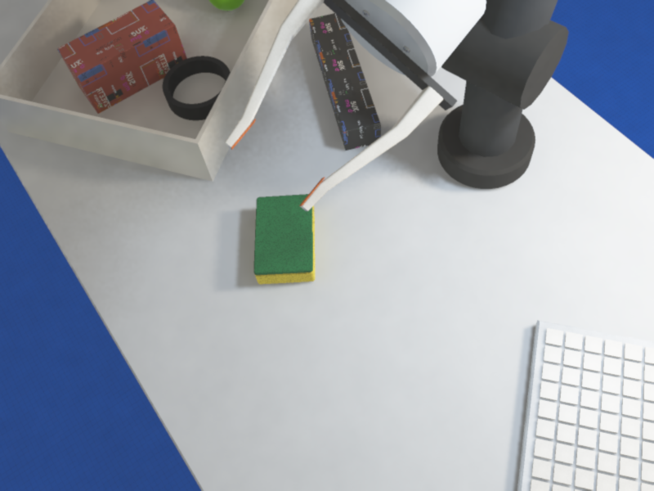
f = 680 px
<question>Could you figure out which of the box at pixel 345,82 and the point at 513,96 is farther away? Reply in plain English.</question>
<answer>My answer is the box at pixel 345,82.</answer>
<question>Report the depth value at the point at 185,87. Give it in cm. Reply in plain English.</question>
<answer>It's 91.7 centimeters away.</answer>
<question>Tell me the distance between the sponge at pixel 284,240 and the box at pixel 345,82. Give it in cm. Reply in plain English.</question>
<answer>23.2 centimeters</answer>
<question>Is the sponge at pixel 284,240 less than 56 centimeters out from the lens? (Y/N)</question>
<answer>N.</answer>
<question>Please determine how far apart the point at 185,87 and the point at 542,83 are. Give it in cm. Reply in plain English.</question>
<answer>approx 47.0 centimeters</answer>
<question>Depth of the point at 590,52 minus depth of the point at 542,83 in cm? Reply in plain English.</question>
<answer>The point at 590,52 is farther by 126.7 centimeters.</answer>
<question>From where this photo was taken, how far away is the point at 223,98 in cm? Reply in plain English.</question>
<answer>It's 81.2 centimeters away.</answer>
